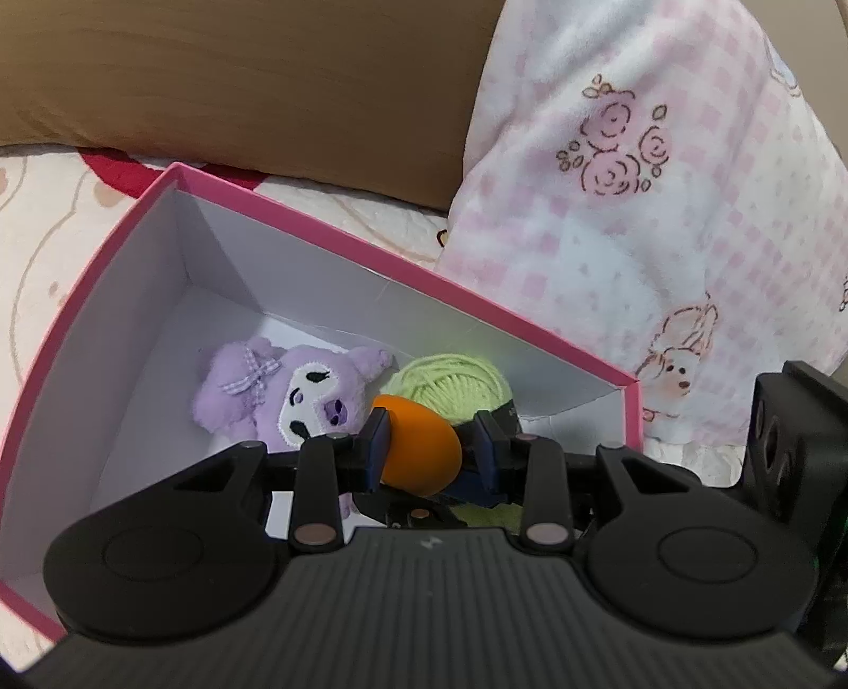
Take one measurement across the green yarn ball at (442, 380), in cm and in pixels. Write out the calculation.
Physical size ≈ 5.6 cm
Endpoints: (407, 364), (499, 407)
Apparent size = √((499 - 407)² + (407 - 364)²) = 102 px
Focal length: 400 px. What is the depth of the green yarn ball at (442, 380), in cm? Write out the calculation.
Distance = focal length · physical size / apparent size = 400 · 5.6 / 102 = 22.0 cm
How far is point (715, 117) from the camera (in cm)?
17.5
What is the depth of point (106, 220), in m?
0.210
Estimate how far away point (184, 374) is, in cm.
20.6
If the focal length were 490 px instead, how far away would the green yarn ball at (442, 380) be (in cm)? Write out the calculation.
Distance = focal length · physical size / apparent size = 490 · 5.6 / 102 = 26.9 cm
